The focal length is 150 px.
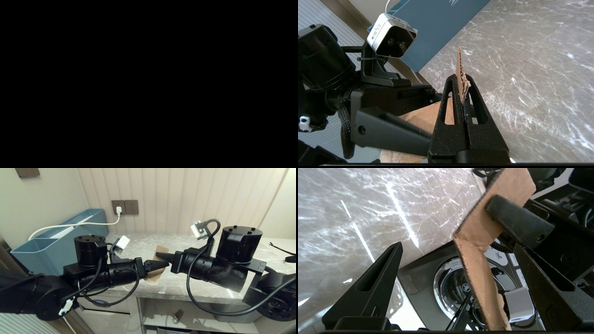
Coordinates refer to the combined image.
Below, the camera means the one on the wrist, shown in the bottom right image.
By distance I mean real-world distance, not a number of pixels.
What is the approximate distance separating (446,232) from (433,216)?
0.05 meters

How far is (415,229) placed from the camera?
0.30 meters

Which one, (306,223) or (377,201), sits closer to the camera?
(306,223)

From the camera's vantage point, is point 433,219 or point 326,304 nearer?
point 326,304

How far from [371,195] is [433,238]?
0.15 metres

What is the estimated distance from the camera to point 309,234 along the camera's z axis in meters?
0.16

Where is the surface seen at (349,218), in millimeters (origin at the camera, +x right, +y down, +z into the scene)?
(-136, -48, 207)

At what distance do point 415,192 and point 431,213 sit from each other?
0.06 m

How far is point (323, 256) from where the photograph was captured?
0.549ft

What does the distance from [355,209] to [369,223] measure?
2.6cm

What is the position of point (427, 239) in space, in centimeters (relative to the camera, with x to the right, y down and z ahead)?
(-4.2, -2.7, 32.3)

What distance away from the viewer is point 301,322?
0.14m

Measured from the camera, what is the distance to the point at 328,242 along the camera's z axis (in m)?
0.18

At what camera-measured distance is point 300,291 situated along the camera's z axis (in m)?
0.14

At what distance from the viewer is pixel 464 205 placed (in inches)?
22.42

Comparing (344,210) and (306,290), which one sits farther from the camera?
(344,210)

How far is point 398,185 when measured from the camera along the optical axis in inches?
12.48

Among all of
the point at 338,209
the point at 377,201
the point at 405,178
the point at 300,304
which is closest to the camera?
the point at 300,304

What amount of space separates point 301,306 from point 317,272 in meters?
0.04

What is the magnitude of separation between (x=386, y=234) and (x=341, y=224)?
0.208 ft

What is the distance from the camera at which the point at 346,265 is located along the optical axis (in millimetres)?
182

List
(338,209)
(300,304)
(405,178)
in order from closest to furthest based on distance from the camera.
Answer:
(300,304) < (338,209) < (405,178)

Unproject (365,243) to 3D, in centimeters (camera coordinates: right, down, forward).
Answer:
(-11.6, -1.3, 21.2)
